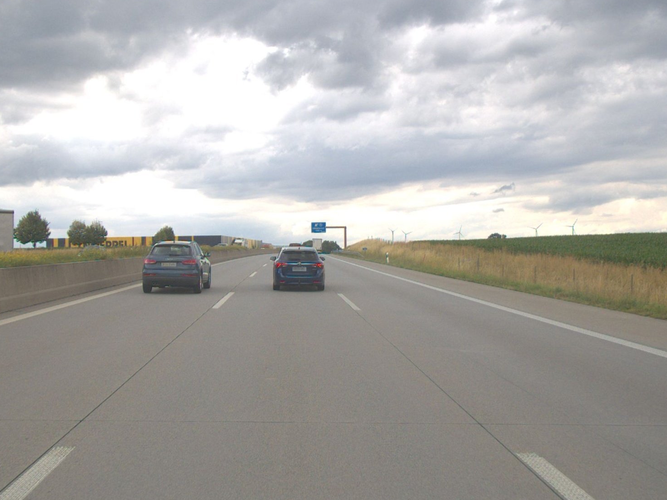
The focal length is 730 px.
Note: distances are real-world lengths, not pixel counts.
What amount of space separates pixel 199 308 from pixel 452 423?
11.6 metres

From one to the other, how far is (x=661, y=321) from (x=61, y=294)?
48.6 ft

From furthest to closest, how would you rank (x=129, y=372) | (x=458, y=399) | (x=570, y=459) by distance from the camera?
(x=129, y=372) > (x=458, y=399) > (x=570, y=459)

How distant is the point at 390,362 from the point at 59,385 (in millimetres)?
4148

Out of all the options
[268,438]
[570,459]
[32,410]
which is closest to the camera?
[570,459]

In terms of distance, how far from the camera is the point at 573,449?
18.6ft

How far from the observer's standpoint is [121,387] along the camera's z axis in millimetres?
7725

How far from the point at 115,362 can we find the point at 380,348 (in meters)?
3.83

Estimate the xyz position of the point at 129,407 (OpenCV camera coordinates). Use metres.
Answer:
(-1.91, 1.40, 6.80)

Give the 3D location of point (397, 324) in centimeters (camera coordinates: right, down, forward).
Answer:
(124, 139, 1437)

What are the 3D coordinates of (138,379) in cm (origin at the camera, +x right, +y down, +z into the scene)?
(-219, 139, 815)

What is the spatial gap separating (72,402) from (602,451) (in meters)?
4.69

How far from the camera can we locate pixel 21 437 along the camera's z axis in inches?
222

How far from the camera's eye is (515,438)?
597 cm

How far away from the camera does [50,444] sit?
5.53m

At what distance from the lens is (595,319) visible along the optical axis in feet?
52.1

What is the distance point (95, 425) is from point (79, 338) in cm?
578

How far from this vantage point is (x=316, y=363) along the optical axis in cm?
947

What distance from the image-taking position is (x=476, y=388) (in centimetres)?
792

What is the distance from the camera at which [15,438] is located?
222 inches

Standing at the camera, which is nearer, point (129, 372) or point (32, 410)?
point (32, 410)

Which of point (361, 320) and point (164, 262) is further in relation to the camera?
point (164, 262)

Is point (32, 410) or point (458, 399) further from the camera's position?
point (458, 399)
